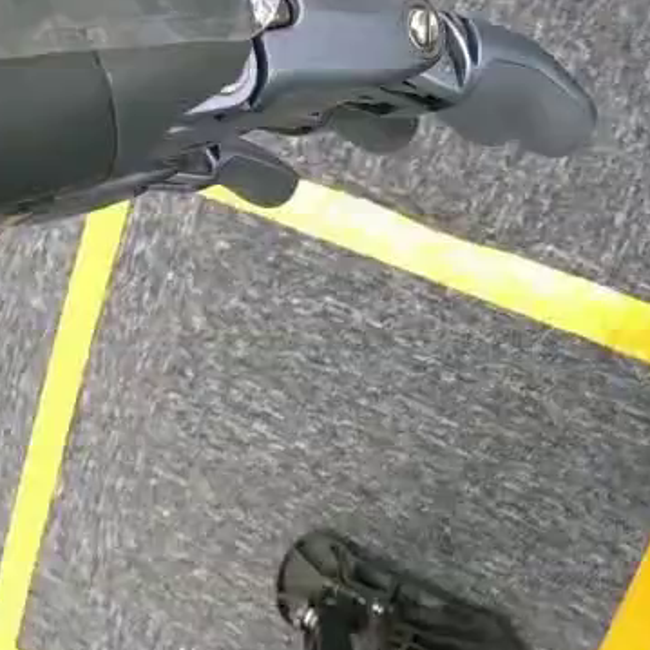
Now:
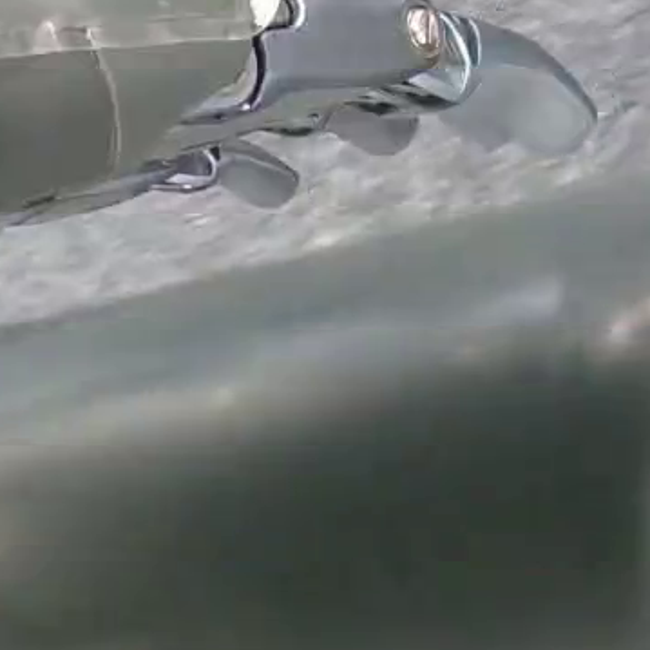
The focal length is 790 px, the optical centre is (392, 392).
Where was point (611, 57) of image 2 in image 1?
[529, 218]
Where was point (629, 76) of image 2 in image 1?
[547, 235]
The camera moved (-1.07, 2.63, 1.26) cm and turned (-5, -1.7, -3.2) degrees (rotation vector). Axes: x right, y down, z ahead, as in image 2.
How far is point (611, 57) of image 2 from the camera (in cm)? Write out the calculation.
In image 1: (529, 218)
Lens distortion: small
Without the rotation = (529, 218) rotated by (5, 1.7, 3.2) degrees = (569, 152)
Disparity in y = 152 - 57 = 95 px
Pixels from centre = 152 - 392 = -240 px
Depth = (focal length × move down - pixels from centre × move ahead) / disparity = (790 × 2.63 - (-240) × 1.26) / 95 = (2077.7 - (-302.4)) / 95 = 2380.1 / 95 = 25.1 cm
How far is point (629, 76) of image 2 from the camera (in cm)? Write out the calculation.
In image 1: (547, 235)
Lens distortion: small
Without the rotation = (547, 235) rotated by (5, 1.7, 3.2) degrees = (586, 171)
Disparity in y = 171 - 76 = 95 px
Pixels from centre = 171 - 392 = -221 px
Depth = (focal length × move down - pixels from centre × move ahead) / disparity = (790 × 2.63 - (-221) × 1.26) / 95 = (2077.7 - (-278.46)) / 95 = 2356.16 / 95 = 24.8 cm
